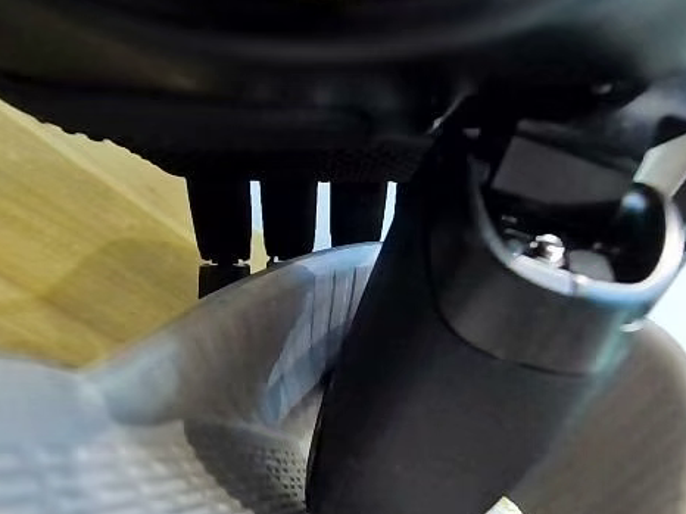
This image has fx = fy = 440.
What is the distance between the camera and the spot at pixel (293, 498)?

9.2 cm

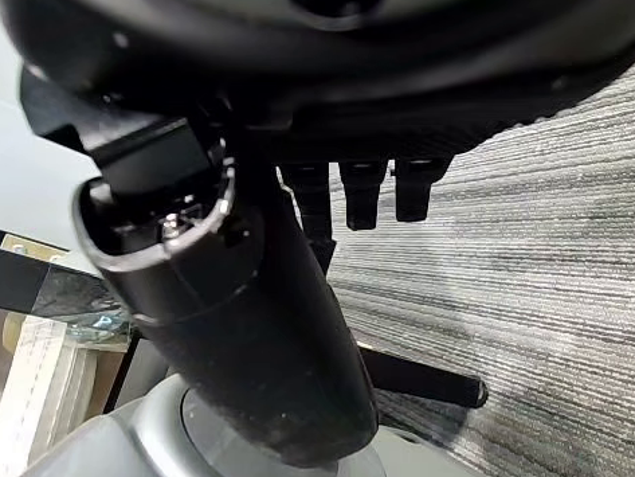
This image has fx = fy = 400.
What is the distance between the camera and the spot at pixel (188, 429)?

9.2 cm

